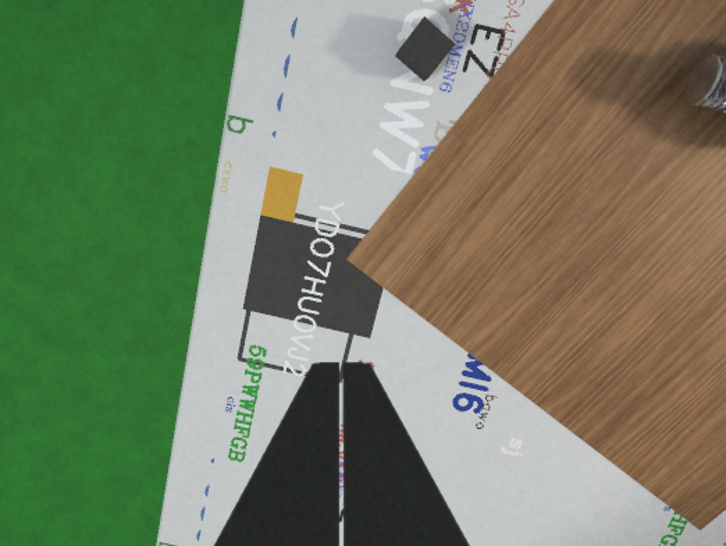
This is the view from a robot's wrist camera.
Can you estimate how far the spot at 246,133 is from the cube at 424,49? About 11.1 centimeters.
How long would a straight line from the spot at 111,41 to the spot at 563,212 be? Looks like 104.3 centimeters.
What distance is the cube at 424,49 from the camera at? Around 29.7 centimeters.
Is the gap between the camera and the spot at 244,163 smaller than 50 centimeters? Yes.
If I drew a straight line from the spot at 219,89 to the spot at 95,411, how long would it be? ~79.9 centimeters
